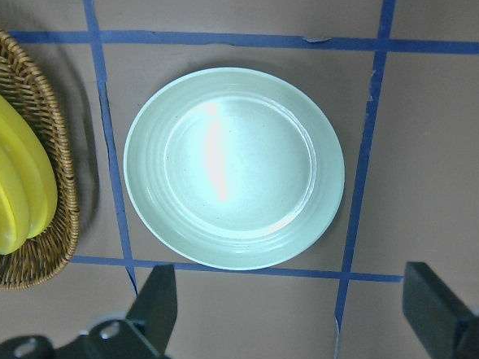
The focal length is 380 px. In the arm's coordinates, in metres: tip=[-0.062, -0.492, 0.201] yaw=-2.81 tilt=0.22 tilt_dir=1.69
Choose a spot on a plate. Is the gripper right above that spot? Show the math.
Plate: pixel (234, 162)
Where the gripper would land: (289, 133)
Gap right in the image ≈ -0.051 m
Gap up in the image ≈ -0.029 m
Image right, in the arm's axes = (cos(yaw), sin(yaw)) = (cos(-2.81), sin(-2.81)) = (-0.946, -0.326)
Image up, in the arm's axes = (-sin(yaw), cos(yaw)) = (0.326, -0.946)
Move = gap right × image right + gap up × image up = -0.051 × (-0.946, -0.326) + (-0.029) × (0.326, -0.946) = (0.039, 0.044) m
Goal = tip + move = (-0.062, -0.492) + (0.039, 0.044) = (-0.023, -0.448) m
Length of the move = √(0.039² + 0.044²) = 0.059 m
Lined up (within 0.02 m)? 0.059 ≥ 0.02, so no
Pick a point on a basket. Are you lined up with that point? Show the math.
Basket: pixel (45, 254)
Where the gripper would land: (289, 133)
Gap right in the image ≈ -0.252 m
Gap up in the image ≈ -0.128 m
Image right, in the arm's axes = (cos(yaw), sin(yaw)) = (cos(-2.81), sin(-2.81)) = (-0.946, -0.326)
Image up, in the arm's axes = (-sin(yaw), cos(yaw)) = (0.326, -0.946)
Move = gap right × image right + gap up × image up = -0.252 × (-0.946, -0.326) + (-0.128) × (0.326, -0.946) = (0.197, 0.203) m
Goal = tip + move = (-0.062, -0.492) + (0.197, 0.203) = (0.135, -0.289) m
Length of the move = √(0.197² + 0.203²) = 0.283 m
Lined up (within 0.02 m)? 0.283 ≥ 0.02, so no
